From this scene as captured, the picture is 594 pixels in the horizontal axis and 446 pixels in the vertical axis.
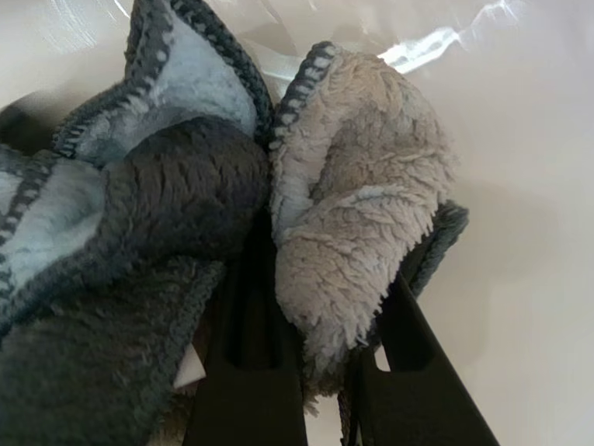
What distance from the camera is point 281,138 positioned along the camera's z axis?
10.9 cm

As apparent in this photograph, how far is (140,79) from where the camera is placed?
0.097 m

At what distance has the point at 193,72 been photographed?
9.9cm

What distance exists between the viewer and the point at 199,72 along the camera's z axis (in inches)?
3.91
